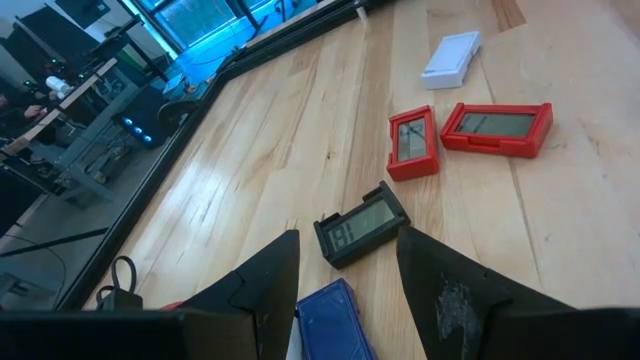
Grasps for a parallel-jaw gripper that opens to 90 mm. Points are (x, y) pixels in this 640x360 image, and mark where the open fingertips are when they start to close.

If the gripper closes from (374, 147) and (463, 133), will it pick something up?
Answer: No

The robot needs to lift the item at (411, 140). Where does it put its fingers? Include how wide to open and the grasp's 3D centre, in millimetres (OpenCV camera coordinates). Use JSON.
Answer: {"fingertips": [[369, 153], [454, 102]], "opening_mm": 81, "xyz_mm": [75, -46, 274]}

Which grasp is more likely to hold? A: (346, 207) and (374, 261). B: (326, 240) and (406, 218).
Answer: A

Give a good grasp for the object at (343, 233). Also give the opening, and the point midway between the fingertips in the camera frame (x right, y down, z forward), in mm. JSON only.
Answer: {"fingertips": [[351, 203], [380, 263]], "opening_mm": 61, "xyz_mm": [30, 33, 229]}

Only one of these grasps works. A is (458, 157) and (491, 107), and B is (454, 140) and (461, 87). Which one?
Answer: A

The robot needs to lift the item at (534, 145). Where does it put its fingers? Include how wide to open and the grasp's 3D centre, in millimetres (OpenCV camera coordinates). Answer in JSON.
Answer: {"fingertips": [[496, 100], [505, 175]], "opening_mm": 75, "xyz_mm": [123, -34, 222]}

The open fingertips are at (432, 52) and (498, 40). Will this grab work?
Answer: Yes

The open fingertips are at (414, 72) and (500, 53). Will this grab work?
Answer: Yes

